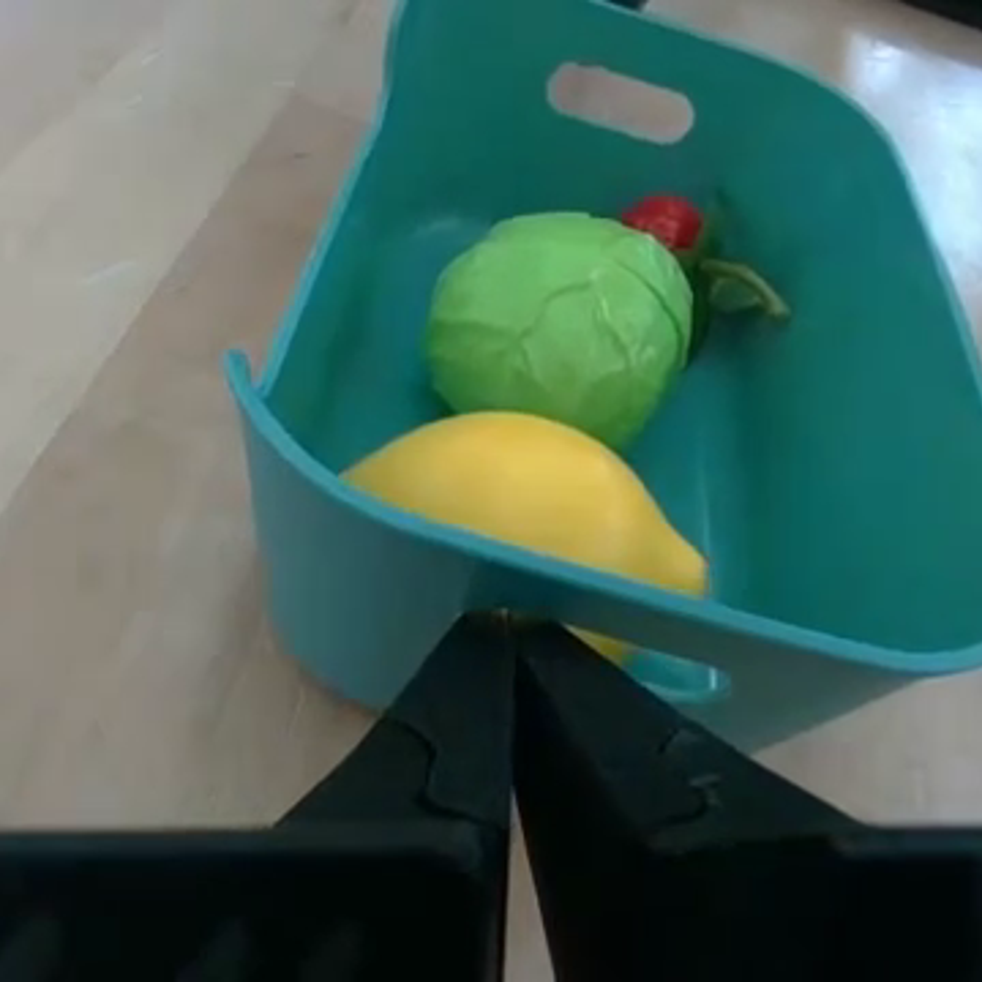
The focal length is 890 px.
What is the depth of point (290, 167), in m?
0.231
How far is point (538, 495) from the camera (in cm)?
12.6
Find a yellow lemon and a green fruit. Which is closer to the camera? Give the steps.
Yellow lemon: at (508, 475), depth: about 12.7 cm
Green fruit: at (563, 301), depth: about 16.0 cm
Comparison: 12.7 < 16.0
Closer: yellow lemon
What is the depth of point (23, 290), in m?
0.181
